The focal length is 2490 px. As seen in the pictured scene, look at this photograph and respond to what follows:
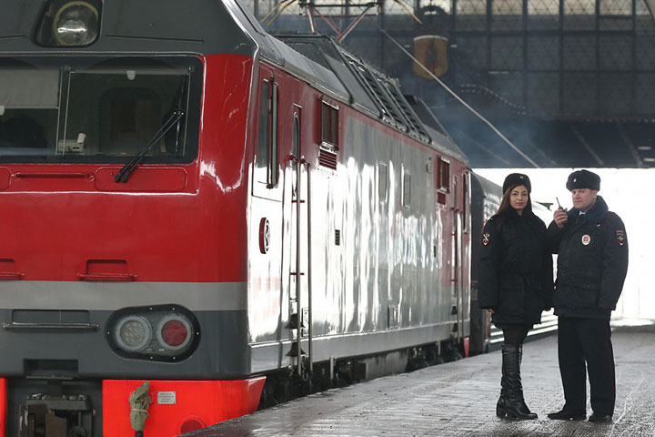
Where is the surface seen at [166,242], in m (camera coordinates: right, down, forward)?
(-1.01, 0.15, 15.64)

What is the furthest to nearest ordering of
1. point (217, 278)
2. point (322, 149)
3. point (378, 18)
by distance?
point (378, 18)
point (322, 149)
point (217, 278)

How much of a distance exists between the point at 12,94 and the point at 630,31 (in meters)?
50.6

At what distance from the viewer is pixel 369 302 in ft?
74.2

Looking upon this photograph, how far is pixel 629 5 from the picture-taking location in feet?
217

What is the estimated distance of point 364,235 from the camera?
2220 centimetres

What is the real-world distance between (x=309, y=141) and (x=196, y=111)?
10.3 ft

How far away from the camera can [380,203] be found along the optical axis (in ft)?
76.4

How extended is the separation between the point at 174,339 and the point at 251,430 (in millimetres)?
942

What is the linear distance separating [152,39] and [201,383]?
230cm

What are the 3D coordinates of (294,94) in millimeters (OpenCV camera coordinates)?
(-240, -899, 18031)

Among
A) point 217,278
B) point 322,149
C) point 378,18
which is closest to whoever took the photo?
point 217,278

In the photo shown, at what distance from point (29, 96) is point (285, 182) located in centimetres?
234

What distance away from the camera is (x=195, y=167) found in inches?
619

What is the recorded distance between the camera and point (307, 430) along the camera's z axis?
1541 cm

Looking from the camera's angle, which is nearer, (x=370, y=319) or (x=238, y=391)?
(x=238, y=391)

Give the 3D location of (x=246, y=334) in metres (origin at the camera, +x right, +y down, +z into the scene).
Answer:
(-0.52, 0.74, 15.79)

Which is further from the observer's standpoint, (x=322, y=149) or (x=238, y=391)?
(x=322, y=149)

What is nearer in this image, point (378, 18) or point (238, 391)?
point (238, 391)

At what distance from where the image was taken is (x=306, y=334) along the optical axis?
18.6 metres

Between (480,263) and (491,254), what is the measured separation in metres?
0.24

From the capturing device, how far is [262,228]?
54.3 feet

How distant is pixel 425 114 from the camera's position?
30781 millimetres
